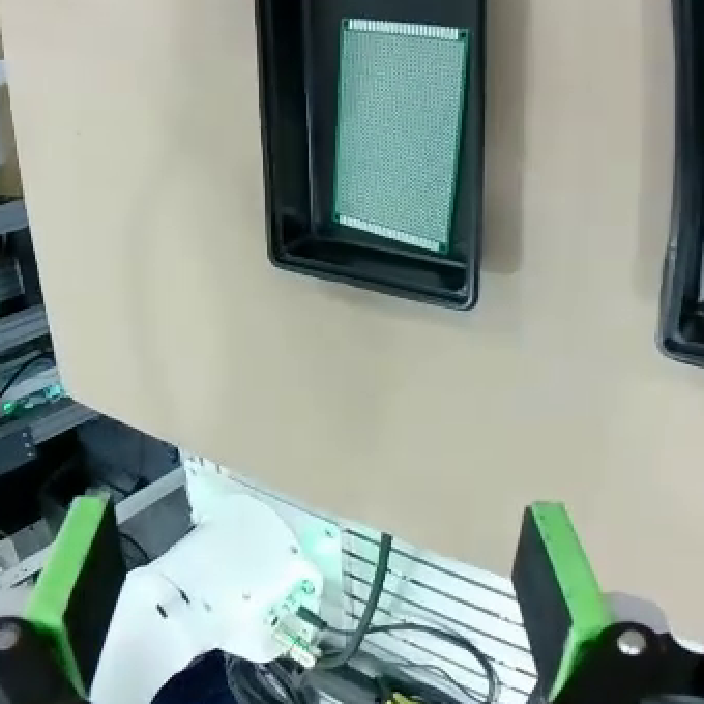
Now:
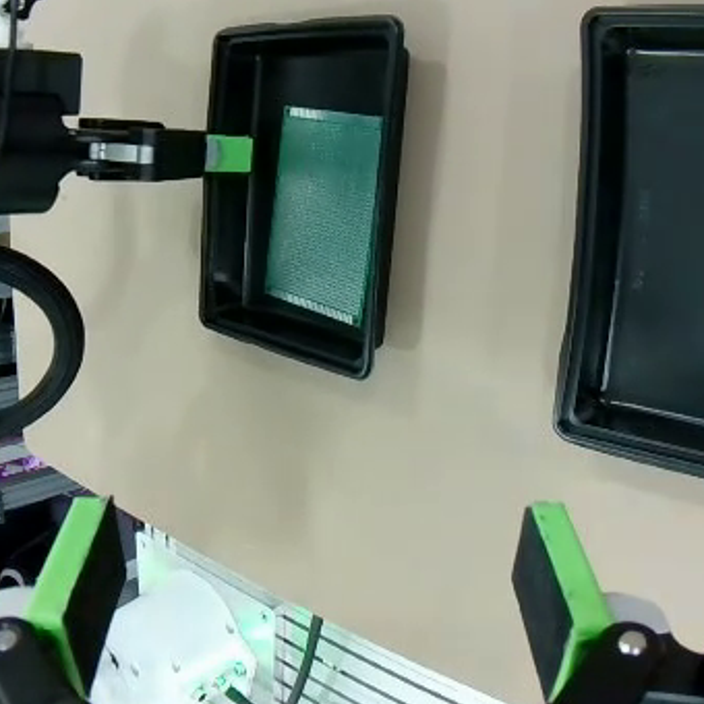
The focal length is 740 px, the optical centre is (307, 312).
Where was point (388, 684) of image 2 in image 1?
[458, 588]
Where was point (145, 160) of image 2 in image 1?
moved
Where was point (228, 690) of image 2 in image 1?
[298, 610]
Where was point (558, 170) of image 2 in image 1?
[638, 76]
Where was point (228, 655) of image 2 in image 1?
[295, 575]
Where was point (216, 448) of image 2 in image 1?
[278, 380]
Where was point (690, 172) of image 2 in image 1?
out of view
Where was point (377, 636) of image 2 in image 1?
[468, 556]
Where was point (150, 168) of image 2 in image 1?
moved
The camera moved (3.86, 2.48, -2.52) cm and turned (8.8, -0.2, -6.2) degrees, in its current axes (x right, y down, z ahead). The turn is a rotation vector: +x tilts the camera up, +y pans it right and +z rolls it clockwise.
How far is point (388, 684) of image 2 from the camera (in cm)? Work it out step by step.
Match in image 1: (458, 588)
Lens distortion: too large to triangulate
Depth by eye ~ 63.1 cm
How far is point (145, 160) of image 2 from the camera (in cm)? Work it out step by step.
Match in image 1: it moved, so can't triangulate
Depth by eye ~ 37.6 cm
